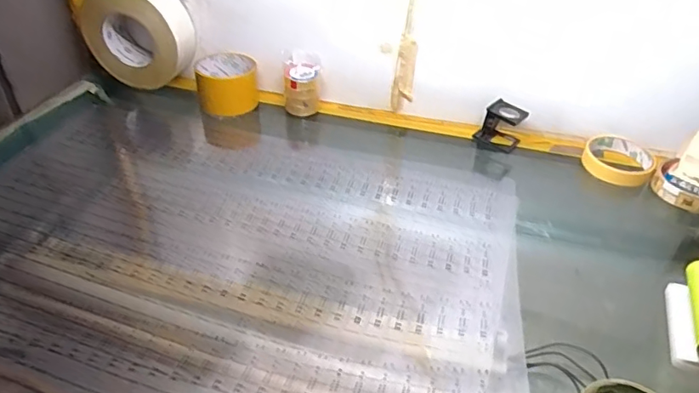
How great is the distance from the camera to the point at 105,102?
2.778 ft

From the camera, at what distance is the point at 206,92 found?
28.04 inches

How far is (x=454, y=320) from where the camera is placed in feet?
1.480

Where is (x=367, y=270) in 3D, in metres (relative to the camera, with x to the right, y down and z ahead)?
(0.018, 0.073, 0.508)

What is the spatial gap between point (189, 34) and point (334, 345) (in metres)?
0.520

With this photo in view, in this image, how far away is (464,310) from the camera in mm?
462

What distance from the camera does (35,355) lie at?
43.0 centimetres

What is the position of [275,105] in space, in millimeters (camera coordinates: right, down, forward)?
(-113, -138, 802)

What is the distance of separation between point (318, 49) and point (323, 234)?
20.04 inches

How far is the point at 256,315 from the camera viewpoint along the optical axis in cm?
46.2

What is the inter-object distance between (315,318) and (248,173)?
22.8 centimetres

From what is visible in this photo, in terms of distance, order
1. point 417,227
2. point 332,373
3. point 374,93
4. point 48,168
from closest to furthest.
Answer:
point 332,373
point 417,227
point 48,168
point 374,93

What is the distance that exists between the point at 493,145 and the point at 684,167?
23.6 cm

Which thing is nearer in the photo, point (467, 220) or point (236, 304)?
point (236, 304)

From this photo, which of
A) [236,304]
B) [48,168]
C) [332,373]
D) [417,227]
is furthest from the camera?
[48,168]

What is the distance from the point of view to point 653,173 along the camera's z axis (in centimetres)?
65.0

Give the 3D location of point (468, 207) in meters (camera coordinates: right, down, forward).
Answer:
(0.139, 0.013, 0.599)

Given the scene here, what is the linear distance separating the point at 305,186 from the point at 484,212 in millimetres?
208

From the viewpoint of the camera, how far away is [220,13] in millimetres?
797

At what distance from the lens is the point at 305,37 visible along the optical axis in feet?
3.050

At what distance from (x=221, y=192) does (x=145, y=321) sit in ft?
0.616

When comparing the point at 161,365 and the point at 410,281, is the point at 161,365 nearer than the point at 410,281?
Yes
